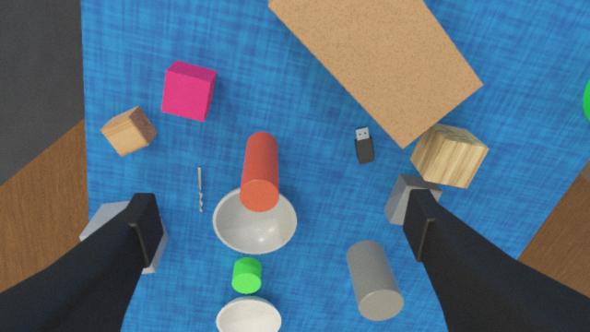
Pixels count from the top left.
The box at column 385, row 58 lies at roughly 0.260 m from the camera.
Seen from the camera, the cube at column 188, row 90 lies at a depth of 0.289 m.
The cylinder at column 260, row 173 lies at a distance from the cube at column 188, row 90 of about 0.090 m.
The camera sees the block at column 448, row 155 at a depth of 0.322 m.
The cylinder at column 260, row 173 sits 0.278 m from the camera.
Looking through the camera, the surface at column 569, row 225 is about 1.566 m away.
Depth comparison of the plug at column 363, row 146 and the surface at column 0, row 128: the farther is the surface at column 0, row 128.
